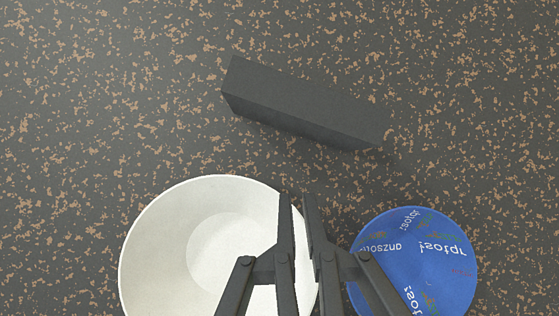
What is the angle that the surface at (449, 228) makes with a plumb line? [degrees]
29°

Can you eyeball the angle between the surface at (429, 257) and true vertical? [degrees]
40°

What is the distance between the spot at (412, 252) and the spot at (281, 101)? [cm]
16.7 cm

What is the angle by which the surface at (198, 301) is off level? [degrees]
52°

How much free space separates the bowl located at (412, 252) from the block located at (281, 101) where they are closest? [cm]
4.7 cm

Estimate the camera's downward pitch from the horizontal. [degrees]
87°

